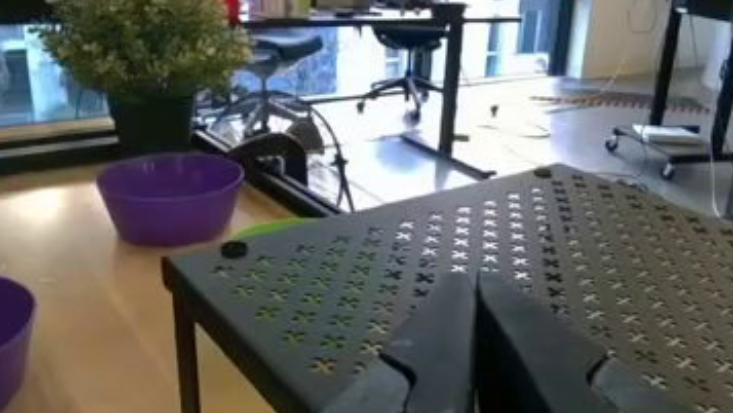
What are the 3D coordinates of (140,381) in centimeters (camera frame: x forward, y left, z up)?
(40.4, 13.2, -10.2)

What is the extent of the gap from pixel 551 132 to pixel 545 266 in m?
3.87

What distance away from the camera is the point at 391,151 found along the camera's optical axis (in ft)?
11.87

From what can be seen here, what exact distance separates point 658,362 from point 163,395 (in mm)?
293

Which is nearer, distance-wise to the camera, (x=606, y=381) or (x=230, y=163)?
(x=606, y=381)

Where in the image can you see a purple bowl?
[173, 198]

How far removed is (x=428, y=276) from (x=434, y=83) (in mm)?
4037

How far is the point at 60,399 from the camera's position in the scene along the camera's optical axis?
0.38 metres

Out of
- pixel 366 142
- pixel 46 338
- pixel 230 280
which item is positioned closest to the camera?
pixel 230 280

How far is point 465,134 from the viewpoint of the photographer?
3852mm

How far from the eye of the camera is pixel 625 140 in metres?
3.86

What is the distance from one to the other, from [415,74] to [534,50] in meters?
1.38

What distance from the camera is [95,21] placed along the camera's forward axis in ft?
2.01

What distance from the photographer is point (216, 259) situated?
24.0 centimetres

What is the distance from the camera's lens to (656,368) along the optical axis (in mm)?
191

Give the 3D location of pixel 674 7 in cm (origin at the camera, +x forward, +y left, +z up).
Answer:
(325.1, -157.6, 101.8)

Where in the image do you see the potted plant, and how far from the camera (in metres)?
[146,40], 0.621 metres

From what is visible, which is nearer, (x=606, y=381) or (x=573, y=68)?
(x=606, y=381)

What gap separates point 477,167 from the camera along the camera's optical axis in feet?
10.95
